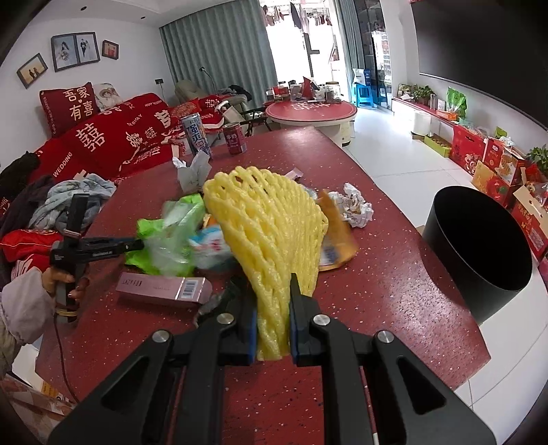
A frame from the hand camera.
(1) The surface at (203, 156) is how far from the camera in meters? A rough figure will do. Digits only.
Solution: 0.4
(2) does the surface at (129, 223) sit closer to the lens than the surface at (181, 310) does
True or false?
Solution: False.
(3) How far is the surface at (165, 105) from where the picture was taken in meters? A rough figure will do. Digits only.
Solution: 2.0
